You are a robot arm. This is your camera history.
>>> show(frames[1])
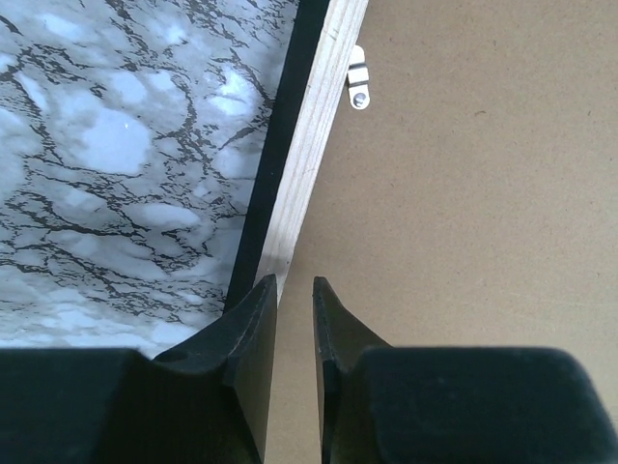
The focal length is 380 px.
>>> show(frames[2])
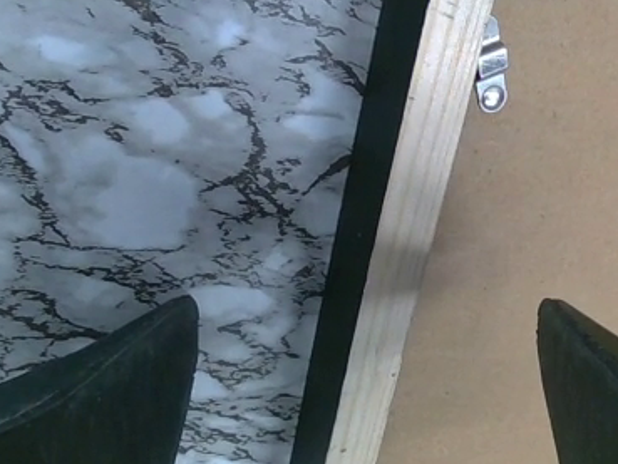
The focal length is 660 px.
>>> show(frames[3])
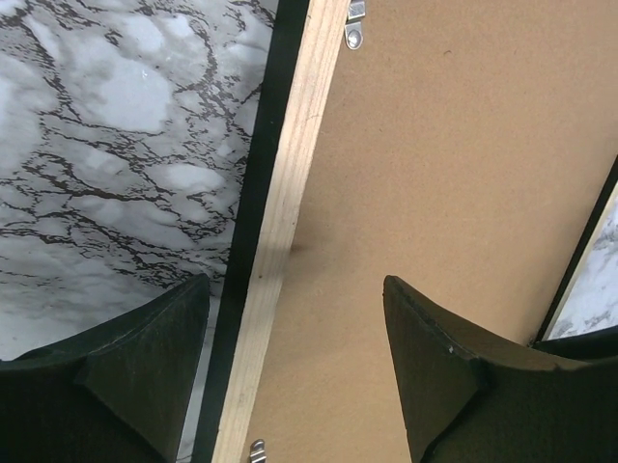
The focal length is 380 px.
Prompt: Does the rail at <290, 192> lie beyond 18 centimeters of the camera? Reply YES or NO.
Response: NO

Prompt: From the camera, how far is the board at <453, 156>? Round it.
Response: 20 centimeters

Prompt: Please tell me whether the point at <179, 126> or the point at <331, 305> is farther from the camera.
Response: The point at <331, 305>

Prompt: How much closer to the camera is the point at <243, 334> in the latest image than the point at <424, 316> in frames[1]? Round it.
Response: 7 centimeters

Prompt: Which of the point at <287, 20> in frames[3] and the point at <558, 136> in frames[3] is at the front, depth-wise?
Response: The point at <287, 20> in frames[3]

